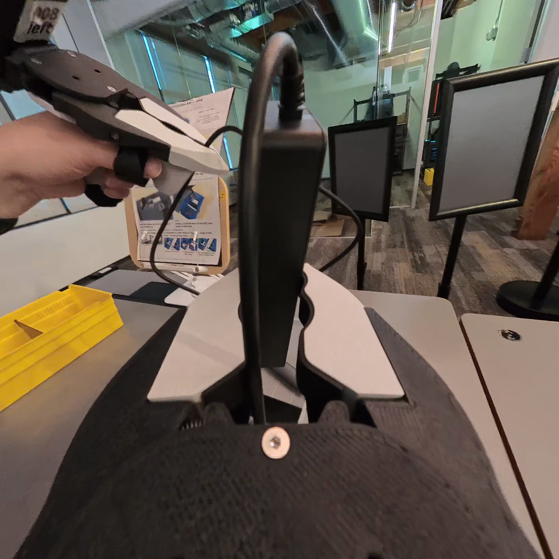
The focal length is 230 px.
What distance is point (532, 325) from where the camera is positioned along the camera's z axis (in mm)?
506

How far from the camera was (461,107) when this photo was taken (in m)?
0.534

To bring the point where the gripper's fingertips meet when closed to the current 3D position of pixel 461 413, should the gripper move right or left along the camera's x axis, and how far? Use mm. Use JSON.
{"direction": "right", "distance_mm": 47}

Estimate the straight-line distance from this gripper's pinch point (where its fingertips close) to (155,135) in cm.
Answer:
15.1

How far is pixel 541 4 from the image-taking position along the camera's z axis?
2.390 metres

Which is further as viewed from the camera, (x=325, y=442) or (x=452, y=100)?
(x=452, y=100)

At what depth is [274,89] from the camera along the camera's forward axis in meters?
2.853

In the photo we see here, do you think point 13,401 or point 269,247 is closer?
point 269,247

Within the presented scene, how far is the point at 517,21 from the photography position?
2748mm

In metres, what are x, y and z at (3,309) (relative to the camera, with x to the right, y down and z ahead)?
(-2.635, 0.291, 2.240)

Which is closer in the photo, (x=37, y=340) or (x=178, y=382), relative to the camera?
(x=178, y=382)

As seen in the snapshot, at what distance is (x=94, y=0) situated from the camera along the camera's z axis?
243.6 centimetres

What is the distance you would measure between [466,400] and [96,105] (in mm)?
557

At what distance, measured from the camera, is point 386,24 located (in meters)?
3.887

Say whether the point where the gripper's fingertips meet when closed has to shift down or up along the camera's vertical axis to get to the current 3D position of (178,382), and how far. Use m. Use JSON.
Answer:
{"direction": "down", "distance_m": 0.036}

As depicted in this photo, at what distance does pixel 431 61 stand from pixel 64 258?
478.6 cm

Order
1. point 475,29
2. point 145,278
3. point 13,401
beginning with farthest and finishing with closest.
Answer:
point 475,29 > point 145,278 > point 13,401

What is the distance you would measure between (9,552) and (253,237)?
510mm

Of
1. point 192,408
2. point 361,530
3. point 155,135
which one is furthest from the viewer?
point 155,135

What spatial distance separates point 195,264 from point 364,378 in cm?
57.3

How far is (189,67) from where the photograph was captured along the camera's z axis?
4.246 meters

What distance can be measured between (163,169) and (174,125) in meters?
0.040

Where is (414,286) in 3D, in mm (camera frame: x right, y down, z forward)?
(1047, 57, 1815)

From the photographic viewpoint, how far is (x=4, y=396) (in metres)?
0.459

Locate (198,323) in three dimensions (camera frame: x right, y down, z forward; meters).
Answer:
(-0.030, 0.016, 0.087)

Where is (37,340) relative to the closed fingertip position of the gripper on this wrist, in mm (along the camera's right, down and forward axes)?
(-500, 133, 341)

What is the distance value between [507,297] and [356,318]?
1.944 metres
